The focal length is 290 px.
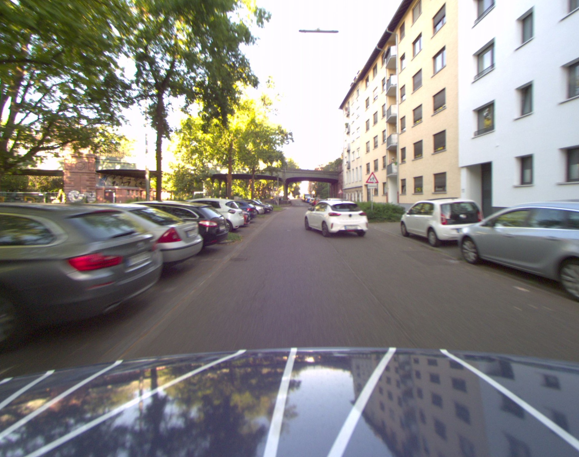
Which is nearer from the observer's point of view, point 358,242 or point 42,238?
point 42,238

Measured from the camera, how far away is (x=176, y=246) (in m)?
5.61

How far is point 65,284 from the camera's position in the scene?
3009 mm

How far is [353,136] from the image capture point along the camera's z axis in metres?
43.4

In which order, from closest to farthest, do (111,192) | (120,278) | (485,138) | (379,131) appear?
1. (120,278)
2. (485,138)
3. (379,131)
4. (111,192)

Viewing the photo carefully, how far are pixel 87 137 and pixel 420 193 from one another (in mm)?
22265

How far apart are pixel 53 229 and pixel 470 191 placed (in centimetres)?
1830

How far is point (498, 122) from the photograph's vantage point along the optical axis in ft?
42.8

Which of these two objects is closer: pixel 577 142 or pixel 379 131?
pixel 577 142

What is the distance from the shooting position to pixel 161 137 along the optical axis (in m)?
10.9

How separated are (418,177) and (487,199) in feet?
21.7

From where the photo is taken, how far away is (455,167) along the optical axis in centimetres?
1710

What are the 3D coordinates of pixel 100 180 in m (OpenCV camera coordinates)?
(-22.60, -5.82, 35.01)

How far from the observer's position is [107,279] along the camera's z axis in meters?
3.38

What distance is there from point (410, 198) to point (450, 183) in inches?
239

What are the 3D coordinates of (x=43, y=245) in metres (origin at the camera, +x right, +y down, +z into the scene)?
(-2.51, 0.16, 3.06)

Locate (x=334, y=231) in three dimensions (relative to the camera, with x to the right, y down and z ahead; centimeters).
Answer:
(167, 9, 1062)

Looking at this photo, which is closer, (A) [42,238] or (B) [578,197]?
(A) [42,238]

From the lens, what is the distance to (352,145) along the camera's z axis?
145 ft

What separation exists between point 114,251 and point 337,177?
54.0 meters

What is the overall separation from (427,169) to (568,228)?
1753 cm

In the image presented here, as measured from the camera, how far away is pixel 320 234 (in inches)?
514

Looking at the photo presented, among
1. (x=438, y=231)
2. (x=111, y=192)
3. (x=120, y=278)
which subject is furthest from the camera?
(x=111, y=192)
